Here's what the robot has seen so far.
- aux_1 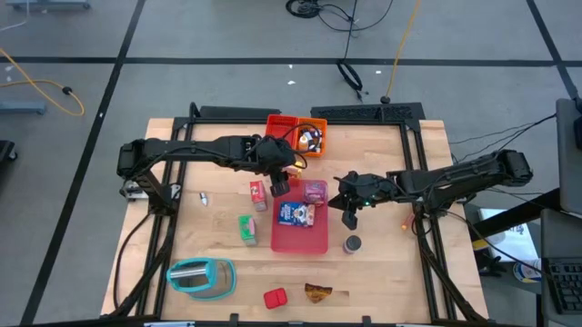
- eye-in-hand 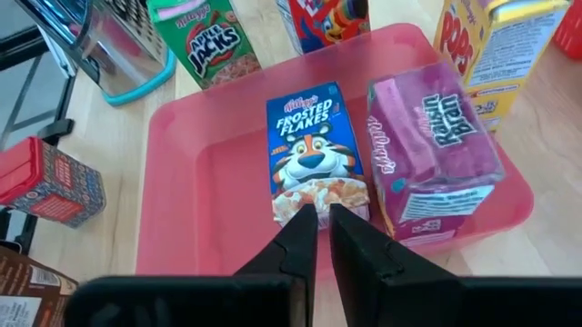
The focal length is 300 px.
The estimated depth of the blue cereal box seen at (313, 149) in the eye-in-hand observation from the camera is nine inches.
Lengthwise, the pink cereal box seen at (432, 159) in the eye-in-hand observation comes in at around four inches.
